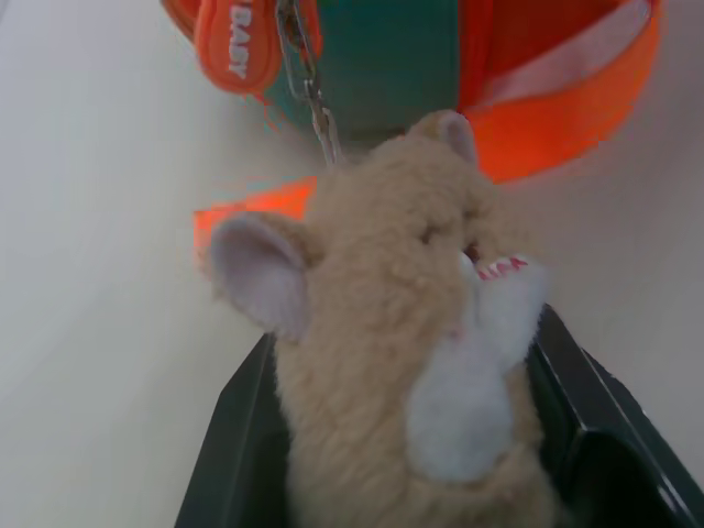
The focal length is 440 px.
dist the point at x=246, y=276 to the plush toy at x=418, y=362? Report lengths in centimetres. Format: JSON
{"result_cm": 2.7}

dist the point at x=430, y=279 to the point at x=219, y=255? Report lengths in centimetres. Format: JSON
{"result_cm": 3.0}

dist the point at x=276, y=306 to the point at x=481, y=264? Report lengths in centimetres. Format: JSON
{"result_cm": 3.3}

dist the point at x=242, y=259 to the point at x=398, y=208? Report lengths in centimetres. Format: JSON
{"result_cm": 2.5}

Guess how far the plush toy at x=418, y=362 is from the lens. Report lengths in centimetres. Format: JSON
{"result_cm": 5.9}

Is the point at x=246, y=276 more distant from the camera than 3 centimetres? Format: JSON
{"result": true}

